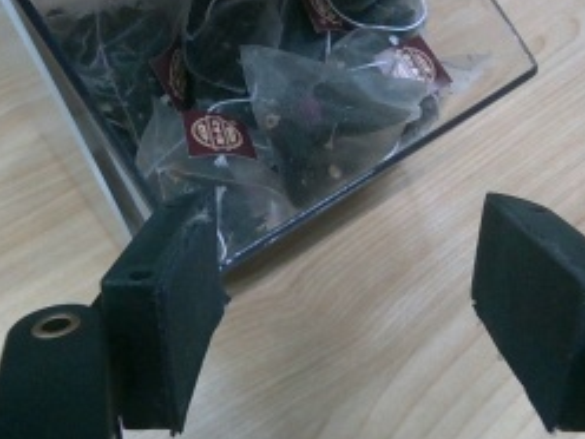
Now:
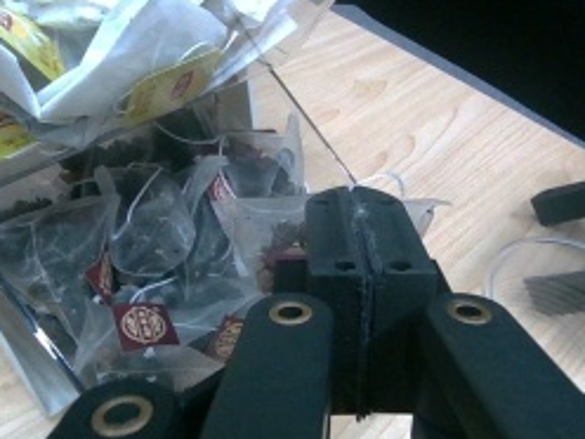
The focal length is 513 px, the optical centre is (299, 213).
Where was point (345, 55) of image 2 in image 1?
out of view
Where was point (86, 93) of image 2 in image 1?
out of view
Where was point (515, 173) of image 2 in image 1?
out of view
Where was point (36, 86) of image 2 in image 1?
out of view
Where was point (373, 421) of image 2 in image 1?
hidden
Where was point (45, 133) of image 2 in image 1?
out of view
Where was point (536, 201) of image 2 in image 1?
out of view
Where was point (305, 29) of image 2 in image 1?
out of view
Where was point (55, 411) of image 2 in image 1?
hidden
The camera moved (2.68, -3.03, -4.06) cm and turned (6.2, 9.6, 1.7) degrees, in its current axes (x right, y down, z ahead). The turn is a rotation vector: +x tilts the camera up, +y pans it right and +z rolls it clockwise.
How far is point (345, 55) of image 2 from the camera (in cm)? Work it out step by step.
In image 1: out of view, so can't triangulate
Depth ≈ 46.6 cm
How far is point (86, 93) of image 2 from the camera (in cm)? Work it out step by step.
In image 1: out of view, so can't triangulate
Depth ≈ 12.4 cm
